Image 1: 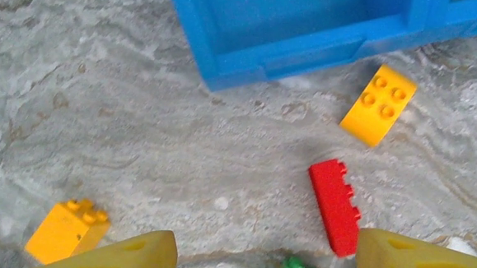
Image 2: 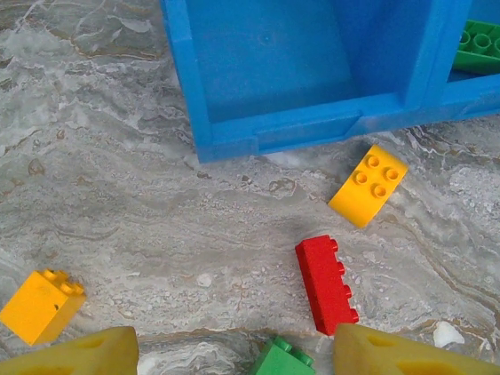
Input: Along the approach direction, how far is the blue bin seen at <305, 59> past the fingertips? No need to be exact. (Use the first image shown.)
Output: Roughly 154 mm
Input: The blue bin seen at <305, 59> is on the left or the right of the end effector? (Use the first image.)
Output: Right
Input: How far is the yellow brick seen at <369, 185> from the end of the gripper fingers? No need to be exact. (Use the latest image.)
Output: Roughly 200 mm
